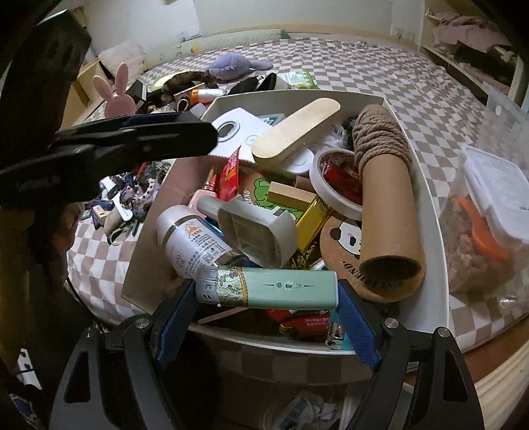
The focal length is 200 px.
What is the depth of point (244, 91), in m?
0.37
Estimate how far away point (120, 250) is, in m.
0.28
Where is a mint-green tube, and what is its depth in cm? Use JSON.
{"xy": [271, 287], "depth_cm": 10.1}
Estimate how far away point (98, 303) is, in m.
0.25
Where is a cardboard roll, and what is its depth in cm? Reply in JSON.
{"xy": [383, 198], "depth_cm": 11.9}
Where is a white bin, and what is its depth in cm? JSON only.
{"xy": [428, 220], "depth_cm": 12.9}
